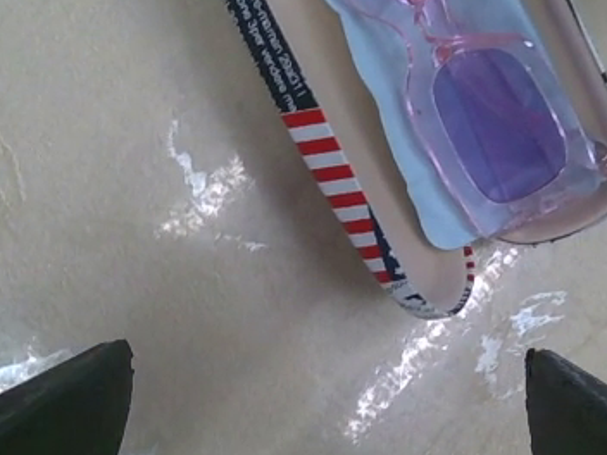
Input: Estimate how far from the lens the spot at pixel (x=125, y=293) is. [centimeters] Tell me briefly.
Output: The spot at pixel (x=125, y=293) has a depth from the camera of 21.5 centimeters.
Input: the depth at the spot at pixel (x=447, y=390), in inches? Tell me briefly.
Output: From where the picture was taken, the spot at pixel (x=447, y=390) is about 9.2 inches away.
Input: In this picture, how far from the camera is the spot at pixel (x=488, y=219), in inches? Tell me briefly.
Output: Looking through the camera, the spot at pixel (x=488, y=219) is about 8.7 inches away.
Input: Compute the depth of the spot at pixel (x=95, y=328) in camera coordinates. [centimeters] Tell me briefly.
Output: The range from the camera to the spot at pixel (x=95, y=328) is 21.3 centimeters.
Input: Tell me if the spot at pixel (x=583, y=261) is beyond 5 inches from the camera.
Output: yep
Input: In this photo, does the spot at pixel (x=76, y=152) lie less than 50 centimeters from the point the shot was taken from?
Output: yep
